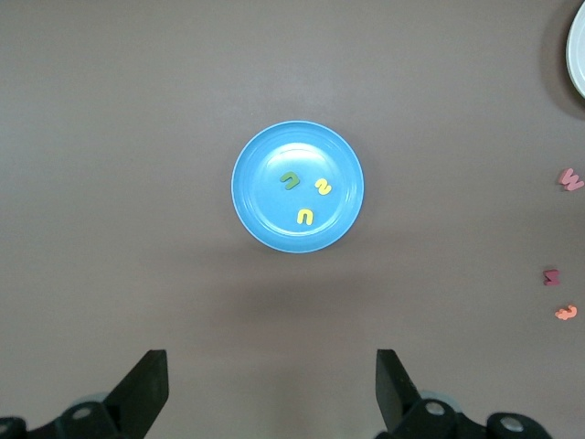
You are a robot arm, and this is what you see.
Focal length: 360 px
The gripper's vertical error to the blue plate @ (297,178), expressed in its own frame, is 4 in up.
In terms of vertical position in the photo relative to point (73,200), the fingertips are further down.
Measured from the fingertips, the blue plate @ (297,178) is 16 in away.
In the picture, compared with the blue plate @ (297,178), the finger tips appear lower.
